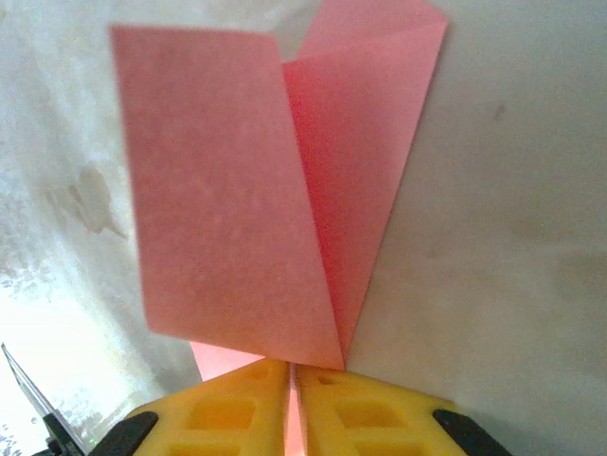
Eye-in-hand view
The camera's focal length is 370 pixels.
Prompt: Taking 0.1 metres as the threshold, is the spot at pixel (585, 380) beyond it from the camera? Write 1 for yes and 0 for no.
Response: 0

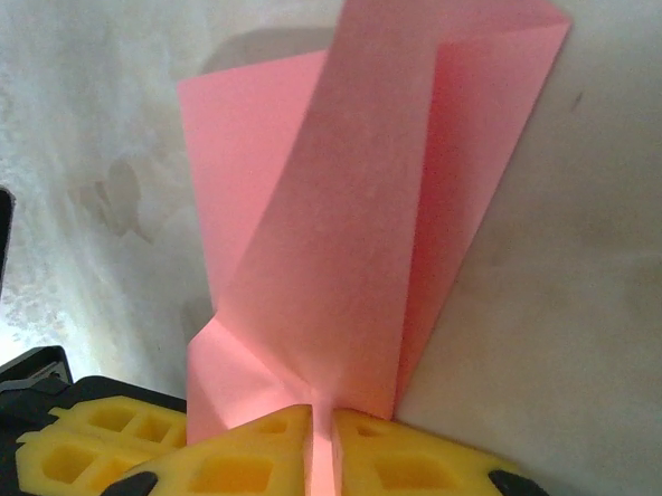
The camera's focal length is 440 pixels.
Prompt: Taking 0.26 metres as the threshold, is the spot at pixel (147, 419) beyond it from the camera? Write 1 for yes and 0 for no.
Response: 0

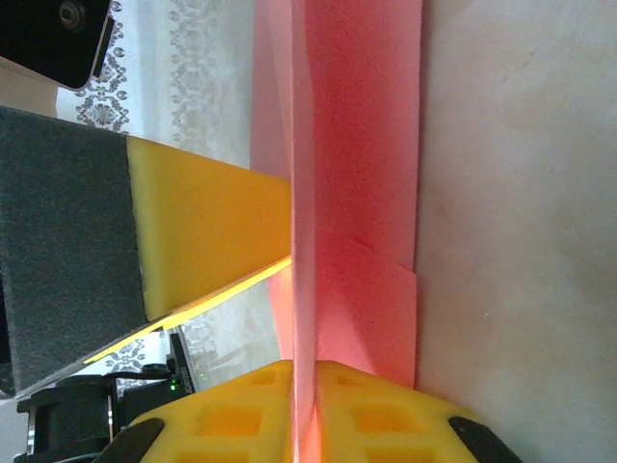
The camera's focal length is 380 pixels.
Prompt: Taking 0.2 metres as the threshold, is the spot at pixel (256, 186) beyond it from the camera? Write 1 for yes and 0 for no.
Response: 0

